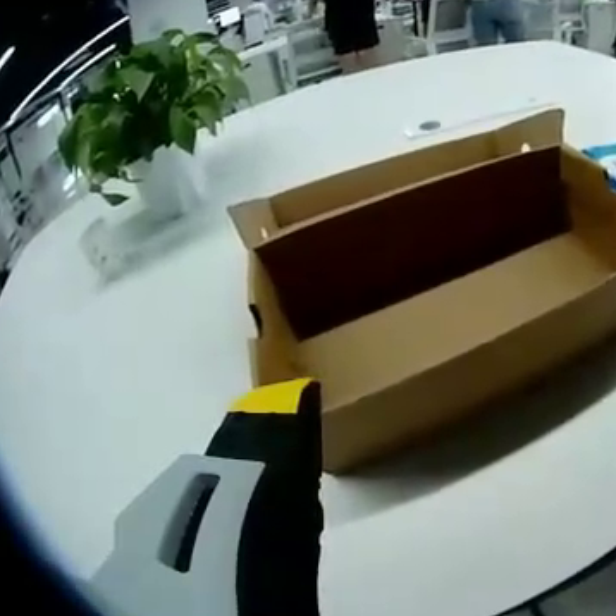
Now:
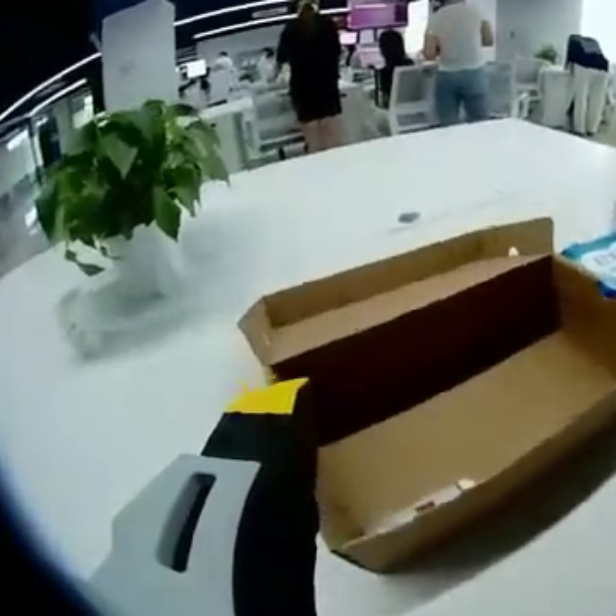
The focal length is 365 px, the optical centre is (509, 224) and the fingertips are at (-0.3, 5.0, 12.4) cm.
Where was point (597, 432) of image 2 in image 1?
[600, 337]
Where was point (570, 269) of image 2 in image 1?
[578, 160]
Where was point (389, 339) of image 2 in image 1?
[383, 225]
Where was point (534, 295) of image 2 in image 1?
[542, 192]
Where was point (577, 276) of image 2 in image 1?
[585, 167]
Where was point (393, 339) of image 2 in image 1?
[386, 225]
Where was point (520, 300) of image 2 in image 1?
[526, 195]
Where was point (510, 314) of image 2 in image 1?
[513, 206]
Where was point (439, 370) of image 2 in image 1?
[439, 263]
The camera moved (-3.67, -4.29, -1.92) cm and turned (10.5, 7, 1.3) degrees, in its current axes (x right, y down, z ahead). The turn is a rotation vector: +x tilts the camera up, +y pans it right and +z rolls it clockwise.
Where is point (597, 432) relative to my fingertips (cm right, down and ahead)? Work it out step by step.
Same point in image 1: (600, 337)
Lens distortion: too large to triangulate
Depth ≈ 25.0 cm
Right of the camera ≈ 7.1 cm
Down from the camera ≈ 16.6 cm
Offset = (right, down, depth) − fingertips = (7.1, 16.6, 25.0) − (-0.3, 5.0, 12.4) = (7.4, 11.6, 12.6) cm
Would closing now pinch that exact spot? no
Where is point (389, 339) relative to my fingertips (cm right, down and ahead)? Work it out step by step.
Same point in image 1: (383, 225)
Lens distortion: large, but it mostly cancels out here
Without the rotation = (383, 225) rotated by (-10.5, -7, -1.3) degrees = (328, 298)
Shift in x = 328 − 389 = -61 px
Pixels from centre = 328 − 509 = -181 px
Depth = (focal length × move right − pixels from centre × move ahead) / shift = (365 × (-3.67) − (-181) × (-1.92)) / (-61) = (-1339.55 − 347.52) / (-61) = -1687.07 / (-61) = 27.7 cm
Right of the camera ≈ -9.8 cm
Down from the camera ≈ 9.5 cm
Offset = (right, down, depth) − fingertips = (-9.8, 9.5, 27.7) − (-0.3, 5.0, 12.4) = (-9.5, 4.5, 15.3) cm
Would closing now pinch that exact spot? no
